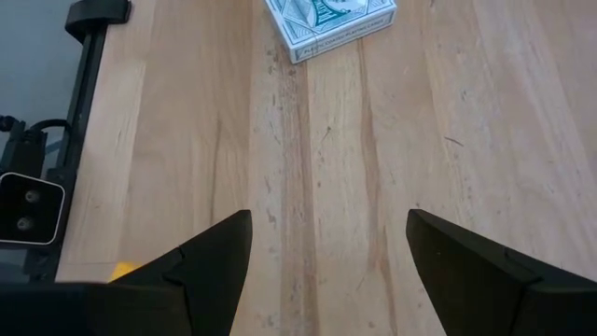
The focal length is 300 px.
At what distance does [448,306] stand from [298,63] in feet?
0.688

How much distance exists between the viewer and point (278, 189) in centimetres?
21.6

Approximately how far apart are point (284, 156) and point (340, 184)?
4.6 centimetres

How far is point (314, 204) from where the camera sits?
210 mm

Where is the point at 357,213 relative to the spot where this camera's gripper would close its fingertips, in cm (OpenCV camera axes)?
(2.9, 1.1, 9.7)

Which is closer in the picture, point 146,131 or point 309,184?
point 309,184

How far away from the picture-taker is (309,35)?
0.760ft

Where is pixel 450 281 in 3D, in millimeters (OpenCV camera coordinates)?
(40, 30, 80)

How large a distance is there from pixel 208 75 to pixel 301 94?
0.081 m

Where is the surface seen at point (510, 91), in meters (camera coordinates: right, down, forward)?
(0.157, -0.059, 0.223)

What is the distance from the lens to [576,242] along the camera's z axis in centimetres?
18.8

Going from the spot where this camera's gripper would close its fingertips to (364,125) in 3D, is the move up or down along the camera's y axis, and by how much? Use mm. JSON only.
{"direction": "up", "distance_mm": 52}

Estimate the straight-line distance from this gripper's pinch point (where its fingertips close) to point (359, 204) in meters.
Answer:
0.103

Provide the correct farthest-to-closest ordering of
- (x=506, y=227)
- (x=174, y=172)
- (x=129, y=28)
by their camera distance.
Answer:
(x=129, y=28), (x=174, y=172), (x=506, y=227)

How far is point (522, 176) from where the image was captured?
0.203m

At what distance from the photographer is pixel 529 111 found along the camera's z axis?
21.7 centimetres

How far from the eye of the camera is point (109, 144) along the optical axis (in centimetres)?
23.9

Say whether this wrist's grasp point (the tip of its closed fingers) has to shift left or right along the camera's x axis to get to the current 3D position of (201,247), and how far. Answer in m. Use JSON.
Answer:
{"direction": "left", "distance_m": 0.035}

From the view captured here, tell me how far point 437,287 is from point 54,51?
0.363 meters

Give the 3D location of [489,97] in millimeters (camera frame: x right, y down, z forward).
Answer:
(141, -54, 223)

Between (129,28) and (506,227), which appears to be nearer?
(506,227)

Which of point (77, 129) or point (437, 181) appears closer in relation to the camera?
point (437, 181)

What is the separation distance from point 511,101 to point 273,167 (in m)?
0.182

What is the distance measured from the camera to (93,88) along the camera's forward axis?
25.8 cm

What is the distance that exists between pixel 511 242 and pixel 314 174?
0.443 ft

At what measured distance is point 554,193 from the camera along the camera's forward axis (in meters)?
0.198

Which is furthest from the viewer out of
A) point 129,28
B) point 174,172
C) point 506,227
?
point 129,28
